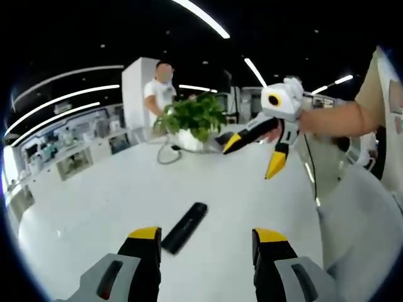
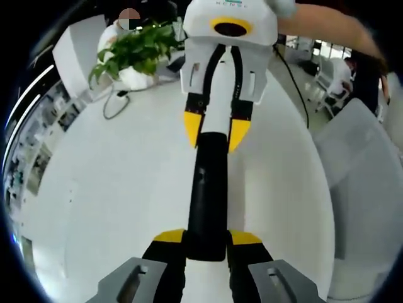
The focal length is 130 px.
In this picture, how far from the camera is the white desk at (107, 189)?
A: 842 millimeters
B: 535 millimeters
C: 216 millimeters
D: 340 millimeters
C: 216 millimeters

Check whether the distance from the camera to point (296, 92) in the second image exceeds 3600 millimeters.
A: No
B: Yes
A: No

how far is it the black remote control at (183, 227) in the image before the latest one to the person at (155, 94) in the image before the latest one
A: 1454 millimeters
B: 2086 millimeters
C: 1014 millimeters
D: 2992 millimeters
A: 1454 millimeters

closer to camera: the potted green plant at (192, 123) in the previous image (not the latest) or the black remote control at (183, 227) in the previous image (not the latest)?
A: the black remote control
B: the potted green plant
A: the black remote control

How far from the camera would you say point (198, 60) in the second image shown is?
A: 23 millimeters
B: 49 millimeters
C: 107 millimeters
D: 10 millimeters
C: 107 millimeters

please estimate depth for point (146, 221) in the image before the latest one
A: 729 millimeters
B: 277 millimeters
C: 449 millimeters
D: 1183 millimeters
B: 277 millimeters

